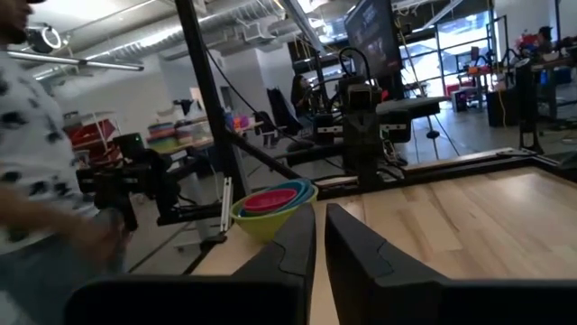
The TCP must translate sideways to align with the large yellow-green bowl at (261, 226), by 6.4 centimeters left.
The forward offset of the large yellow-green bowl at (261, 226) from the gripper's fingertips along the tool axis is 37.2 centimeters.
